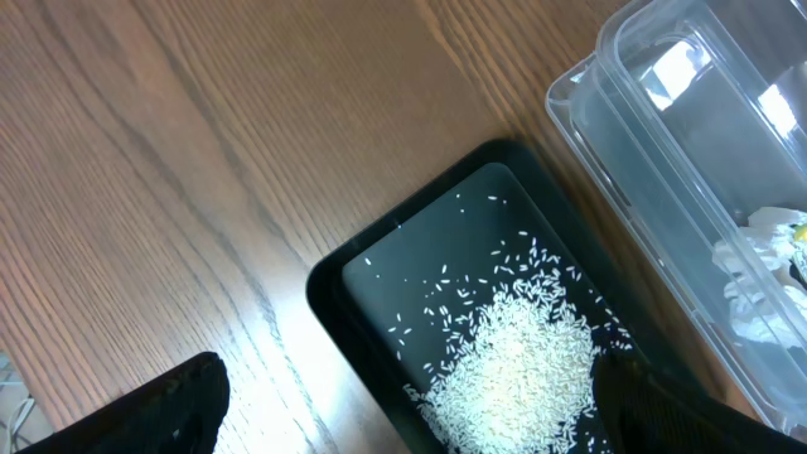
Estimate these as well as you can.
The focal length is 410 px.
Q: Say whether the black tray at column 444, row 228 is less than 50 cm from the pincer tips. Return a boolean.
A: true
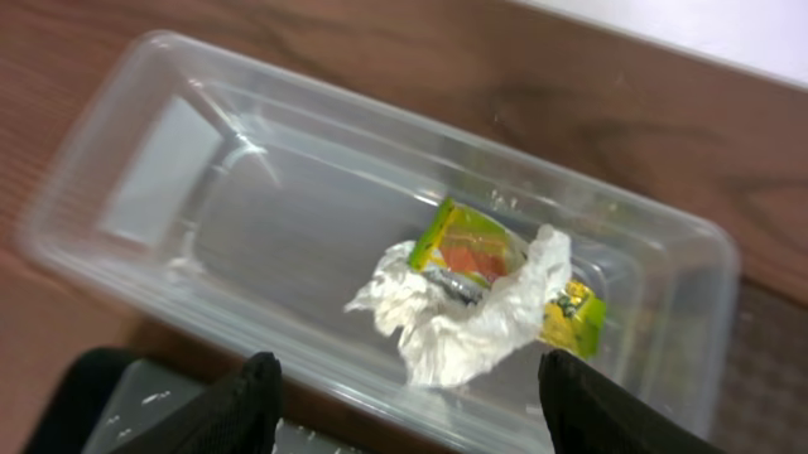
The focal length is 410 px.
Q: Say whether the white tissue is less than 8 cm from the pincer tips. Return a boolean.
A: false
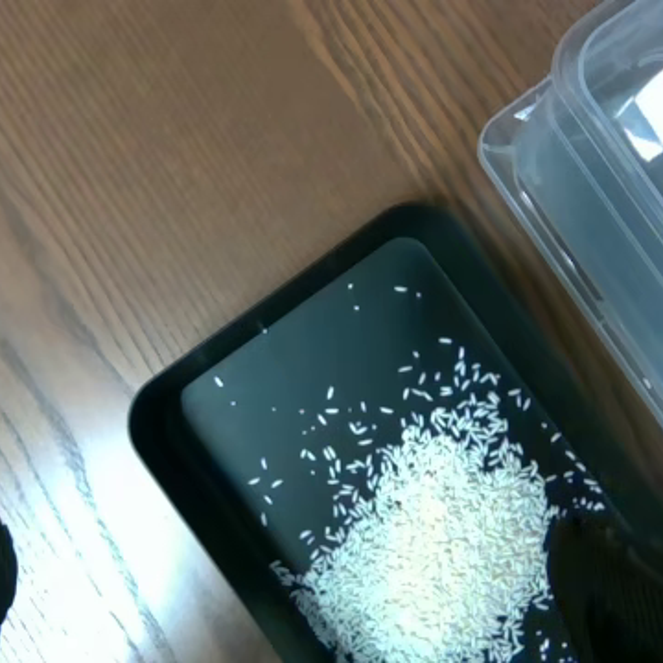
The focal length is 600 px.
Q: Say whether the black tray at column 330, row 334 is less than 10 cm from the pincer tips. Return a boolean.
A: false
